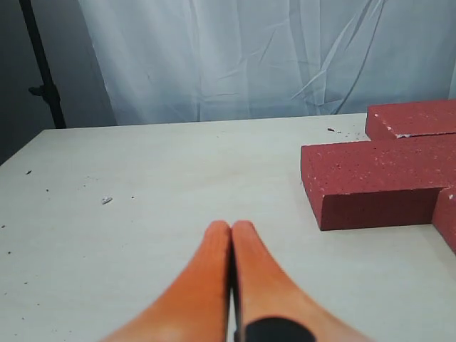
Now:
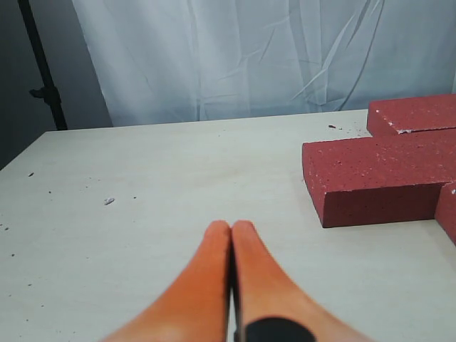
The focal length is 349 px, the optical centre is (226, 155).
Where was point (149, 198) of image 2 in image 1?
[147, 198]
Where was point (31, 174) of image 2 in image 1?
[29, 172]
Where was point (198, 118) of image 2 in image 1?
[198, 116]
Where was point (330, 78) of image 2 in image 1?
[329, 80]
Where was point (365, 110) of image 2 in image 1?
[364, 114]
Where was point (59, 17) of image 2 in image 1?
[59, 15]
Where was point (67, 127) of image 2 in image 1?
[66, 125]
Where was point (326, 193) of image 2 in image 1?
[324, 196]
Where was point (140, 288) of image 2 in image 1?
[137, 289]
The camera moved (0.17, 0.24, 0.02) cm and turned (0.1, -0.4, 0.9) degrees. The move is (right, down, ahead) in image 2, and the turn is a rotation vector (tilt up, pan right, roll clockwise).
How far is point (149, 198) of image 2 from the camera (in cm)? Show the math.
Same point in image 1: (147, 198)
Lens distortion: small
Without the rotation = (147, 198) rotated by (-0.1, 0.4, -0.9) degrees = (150, 200)
Parallax in y = 200 - 198 = 2 px, too small to triangulate
Estimated depth ≈ 48.3 cm
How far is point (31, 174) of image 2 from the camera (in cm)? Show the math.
Same point in image 1: (29, 172)
Lens distortion: small
Without the rotation = (29, 172) rotated by (-0.1, 0.4, -0.9) degrees = (32, 176)
Parallax in y = 176 - 174 = 2 px, too small to triangulate
Estimated depth ≈ 57.1 cm
